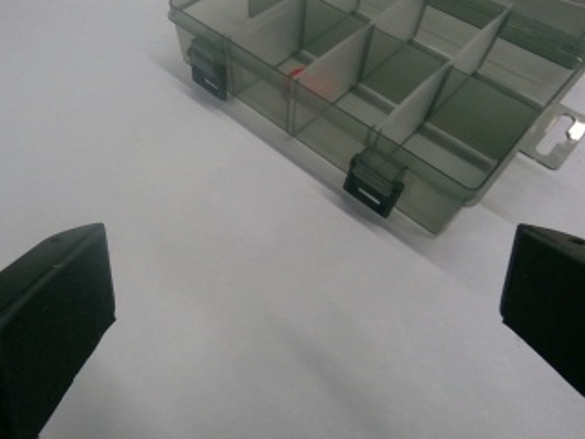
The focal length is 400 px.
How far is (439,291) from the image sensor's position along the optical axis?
18.5 cm

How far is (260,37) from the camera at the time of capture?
0.745 feet

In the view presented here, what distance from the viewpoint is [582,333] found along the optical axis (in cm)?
7.7

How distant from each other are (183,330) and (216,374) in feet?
0.078

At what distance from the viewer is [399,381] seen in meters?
0.164

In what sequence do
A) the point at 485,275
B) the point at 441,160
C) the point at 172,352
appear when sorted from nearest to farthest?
1. the point at 172,352
2. the point at 485,275
3. the point at 441,160

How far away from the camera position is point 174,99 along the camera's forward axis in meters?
0.240

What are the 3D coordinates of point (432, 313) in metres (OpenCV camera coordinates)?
(0.061, 0.042, 0.179)

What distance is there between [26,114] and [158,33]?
4.07 inches

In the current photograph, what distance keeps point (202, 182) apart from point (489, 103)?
152 millimetres

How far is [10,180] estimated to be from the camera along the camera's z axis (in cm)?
20.4

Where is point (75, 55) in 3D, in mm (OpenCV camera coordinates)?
(-146, -110, 257)

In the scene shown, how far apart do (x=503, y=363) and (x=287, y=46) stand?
20.9 cm

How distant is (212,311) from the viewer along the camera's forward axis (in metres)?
0.174

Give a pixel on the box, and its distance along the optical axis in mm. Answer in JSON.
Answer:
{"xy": [467, 114], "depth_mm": 217}

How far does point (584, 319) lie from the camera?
0.249 ft

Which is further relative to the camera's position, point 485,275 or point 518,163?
point 518,163
